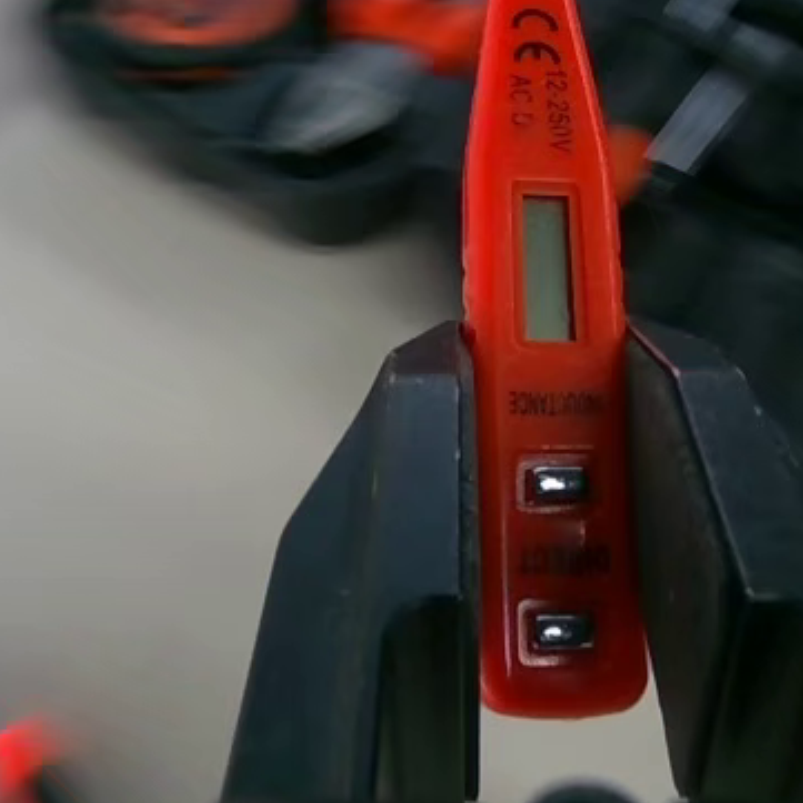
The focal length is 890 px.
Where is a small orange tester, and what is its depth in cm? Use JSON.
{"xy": [548, 279], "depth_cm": 9.1}
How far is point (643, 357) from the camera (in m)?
0.084
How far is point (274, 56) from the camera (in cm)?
24.5
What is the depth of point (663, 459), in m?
0.074
